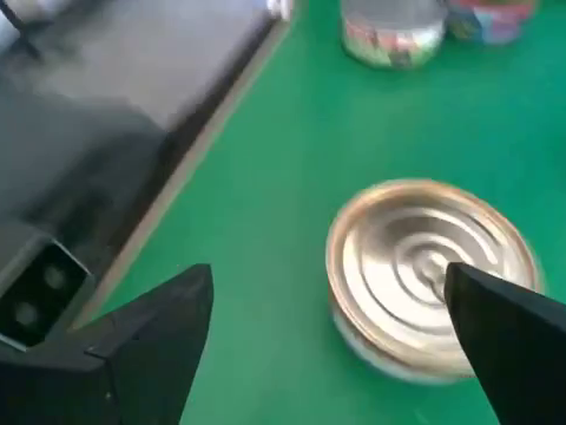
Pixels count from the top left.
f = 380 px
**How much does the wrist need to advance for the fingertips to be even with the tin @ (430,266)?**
4.0 cm.

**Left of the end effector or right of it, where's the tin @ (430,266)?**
Right.

